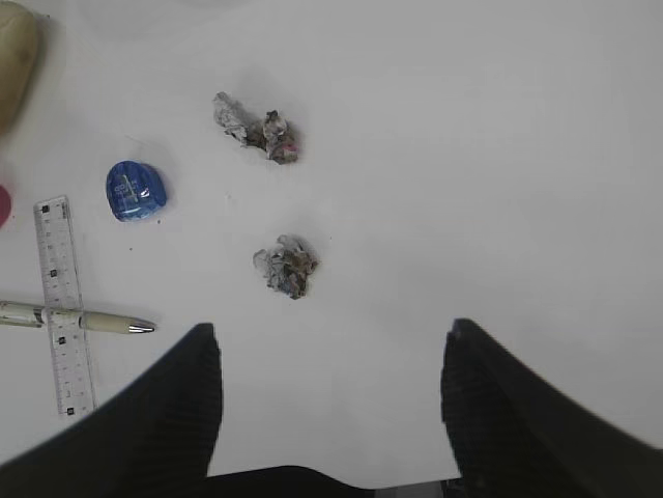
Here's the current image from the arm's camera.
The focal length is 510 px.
- Is the gripper going to be short of the blue pencil sharpener even after moving 20 inches in the direction it points?
- no
- Is the gripper going to be short of the ruler even after moving 3.7 inches in the direction it points?
- yes
- Where do I need to move, side to side and up and down, to be pointing at the ruler? A rough figure will do. Spell it out.
- left seven inches, down seven inches
- The blue pencil sharpener sits on which side of the fingers, left or right?
- left
